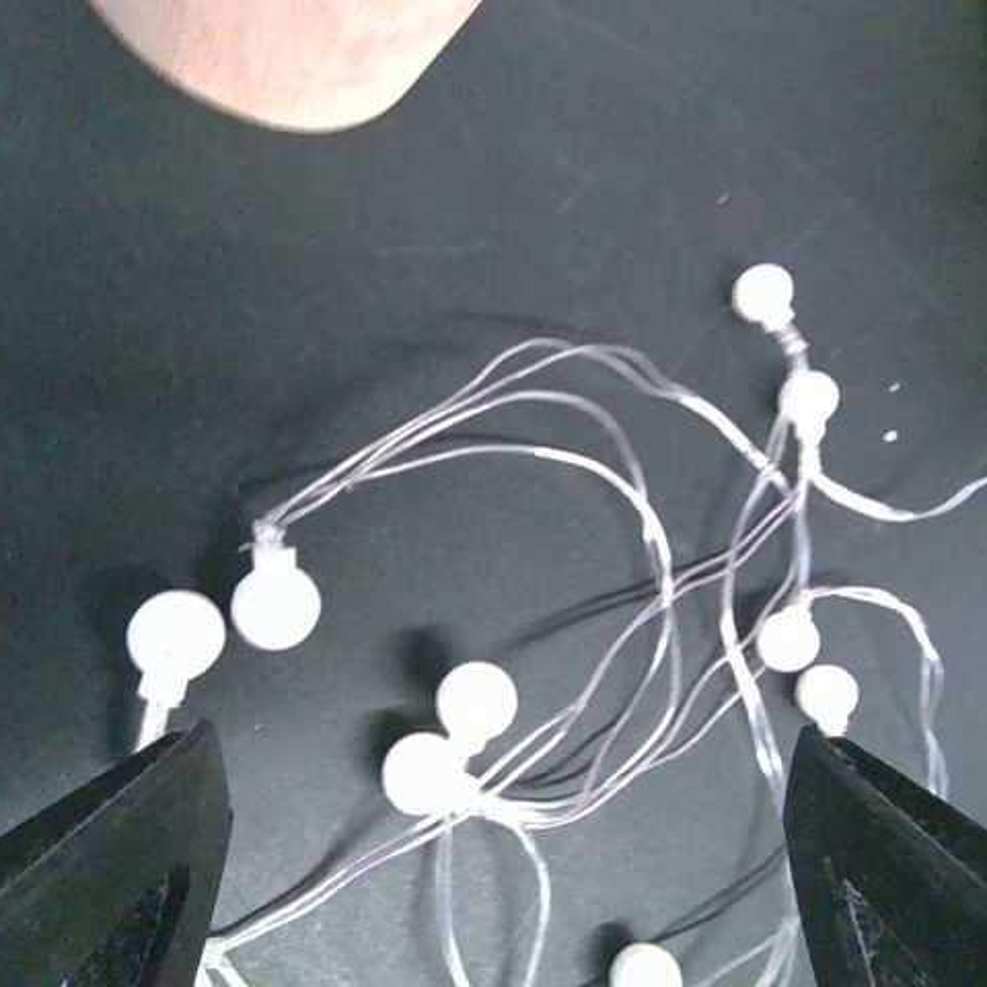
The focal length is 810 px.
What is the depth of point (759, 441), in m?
0.233
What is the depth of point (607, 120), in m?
0.214
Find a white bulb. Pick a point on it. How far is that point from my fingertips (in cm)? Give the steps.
Where the fingertips would meet: pixel (510, 777), depth ≈ 9.6 cm
White bulb: pixel (426, 780), depth ≈ 15.9 cm
Ahead = object depth - fingertip depth = 15.9 - 9.6 = 6.3 cm
Right of the fingertips ≈ -1.6 cm
Down from the fingertips ≈ 2.3 cm
Straight-line distance = √(ahead² + right² + down²) = √(6.3² + (-1.6)² + 2.3²) = 6.9 cm
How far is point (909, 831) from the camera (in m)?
0.067
